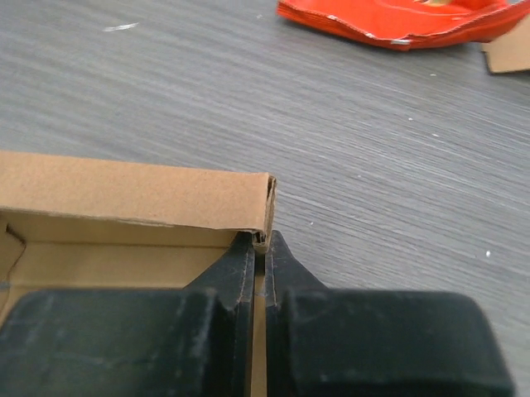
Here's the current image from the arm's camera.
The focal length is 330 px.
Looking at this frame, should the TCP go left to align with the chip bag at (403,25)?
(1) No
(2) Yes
(1)
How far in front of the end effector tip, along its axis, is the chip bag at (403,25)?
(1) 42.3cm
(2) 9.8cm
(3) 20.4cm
(3)
